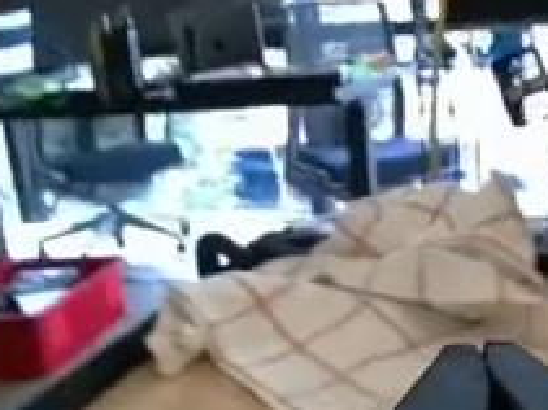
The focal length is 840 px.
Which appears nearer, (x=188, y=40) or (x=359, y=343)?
(x=359, y=343)

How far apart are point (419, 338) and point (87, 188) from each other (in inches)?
135.96

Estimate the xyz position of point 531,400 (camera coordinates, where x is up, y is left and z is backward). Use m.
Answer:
(-0.020, -0.026, -0.082)

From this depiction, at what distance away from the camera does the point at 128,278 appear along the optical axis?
11.173 feet

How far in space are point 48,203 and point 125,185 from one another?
39.0cm

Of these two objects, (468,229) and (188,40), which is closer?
(468,229)

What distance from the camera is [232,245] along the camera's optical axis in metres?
0.869

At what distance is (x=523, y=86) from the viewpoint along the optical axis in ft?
1.948

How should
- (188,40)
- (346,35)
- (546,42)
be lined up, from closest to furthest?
(546,42) → (188,40) → (346,35)

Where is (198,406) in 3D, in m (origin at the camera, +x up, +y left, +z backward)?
(-0.138, 0.049, -0.579)

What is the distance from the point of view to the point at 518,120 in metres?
0.598

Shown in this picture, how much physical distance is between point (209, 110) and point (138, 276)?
120.9 centimetres

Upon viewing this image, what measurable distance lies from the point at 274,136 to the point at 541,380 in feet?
11.527

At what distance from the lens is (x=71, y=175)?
392.8 cm

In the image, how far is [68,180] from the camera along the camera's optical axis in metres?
3.940

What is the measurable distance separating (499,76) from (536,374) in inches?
21.35

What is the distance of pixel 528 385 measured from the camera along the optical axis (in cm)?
8.6

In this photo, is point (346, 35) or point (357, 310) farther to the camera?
point (346, 35)

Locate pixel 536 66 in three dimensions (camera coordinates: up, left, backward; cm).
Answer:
(10.0, -19.0, -59.1)

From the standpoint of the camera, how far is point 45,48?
9.820ft

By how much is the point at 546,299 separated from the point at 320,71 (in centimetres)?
176.1

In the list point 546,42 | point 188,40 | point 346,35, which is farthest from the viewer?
point 346,35

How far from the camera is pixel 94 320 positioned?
2.972 metres
